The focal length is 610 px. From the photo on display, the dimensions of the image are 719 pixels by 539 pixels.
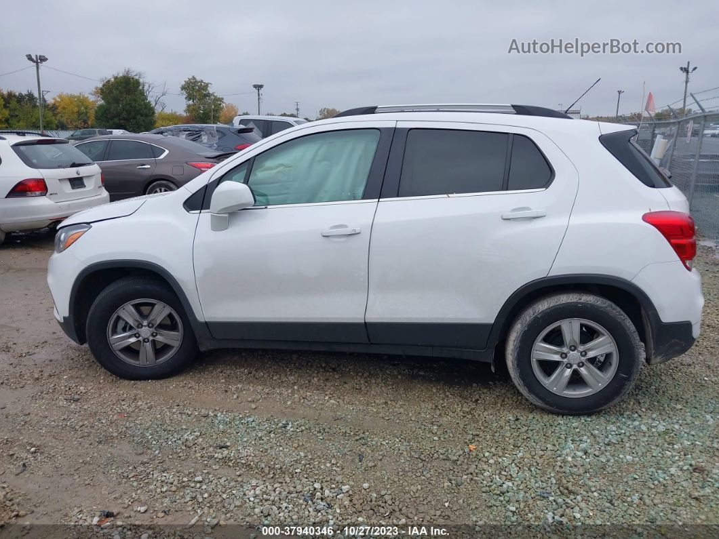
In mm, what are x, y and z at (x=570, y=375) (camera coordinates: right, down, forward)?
(1264, 635, 3668)

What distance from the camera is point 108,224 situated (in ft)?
14.1

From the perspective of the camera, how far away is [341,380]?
4.37 metres

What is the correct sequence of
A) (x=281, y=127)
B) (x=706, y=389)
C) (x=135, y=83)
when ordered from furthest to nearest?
(x=135, y=83)
(x=281, y=127)
(x=706, y=389)

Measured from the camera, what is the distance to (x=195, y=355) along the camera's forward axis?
4.43 meters

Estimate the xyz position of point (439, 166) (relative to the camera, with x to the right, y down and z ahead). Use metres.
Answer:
(0.51, -0.65, 3.86)

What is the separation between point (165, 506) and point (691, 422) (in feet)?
9.86

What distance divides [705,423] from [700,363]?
102cm

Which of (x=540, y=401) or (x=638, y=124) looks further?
(x=638, y=124)

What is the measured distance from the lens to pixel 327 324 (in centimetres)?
396

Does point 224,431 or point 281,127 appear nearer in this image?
point 224,431

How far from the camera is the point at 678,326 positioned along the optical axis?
11.7 ft

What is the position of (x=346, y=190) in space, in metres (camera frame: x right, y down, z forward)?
(-0.09, -0.51, 3.96)

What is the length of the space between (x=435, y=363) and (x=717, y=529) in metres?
2.23

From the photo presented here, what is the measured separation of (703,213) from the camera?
30.8 ft

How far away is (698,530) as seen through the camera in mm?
2707

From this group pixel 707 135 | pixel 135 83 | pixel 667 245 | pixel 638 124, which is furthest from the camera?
pixel 135 83

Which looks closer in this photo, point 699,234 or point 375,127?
point 375,127

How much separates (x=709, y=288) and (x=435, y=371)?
367 centimetres

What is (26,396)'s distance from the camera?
4.15 m

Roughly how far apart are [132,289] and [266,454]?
160 centimetres

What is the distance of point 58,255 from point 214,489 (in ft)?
7.39

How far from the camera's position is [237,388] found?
4.26 metres
